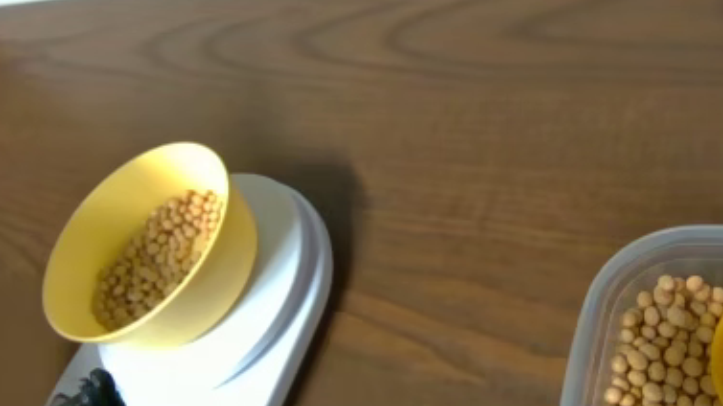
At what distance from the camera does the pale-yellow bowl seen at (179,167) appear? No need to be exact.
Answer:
Maybe 0.36 meters.
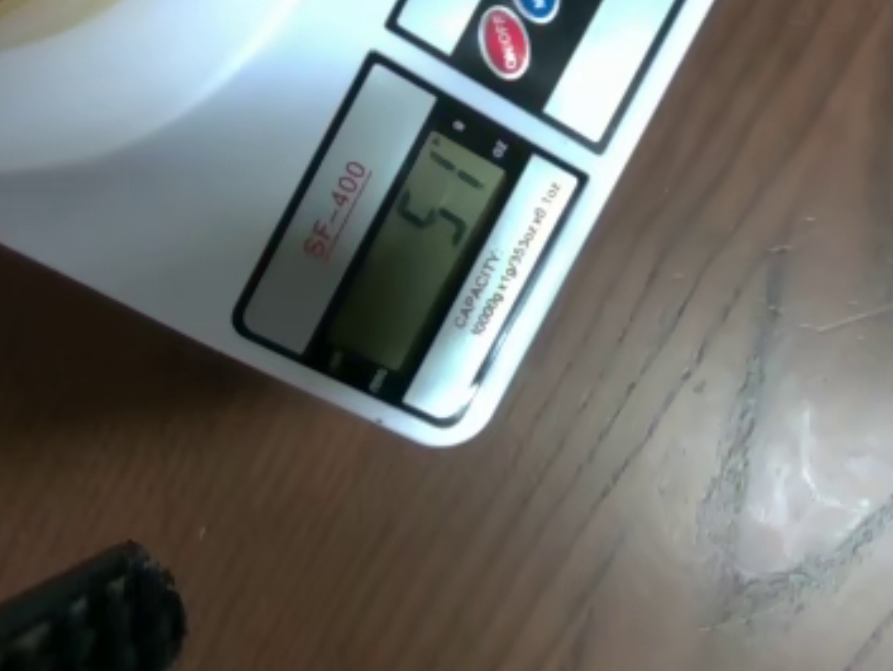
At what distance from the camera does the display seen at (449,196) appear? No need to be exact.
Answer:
Maybe 0.18 meters.
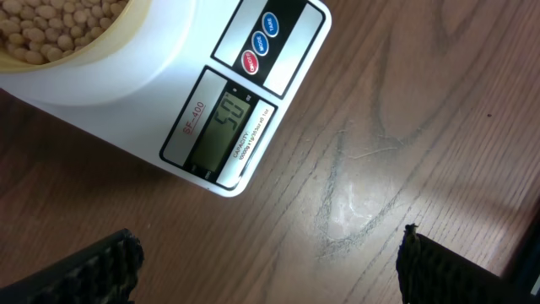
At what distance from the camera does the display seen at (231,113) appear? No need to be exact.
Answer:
Maybe 0.18 meters.
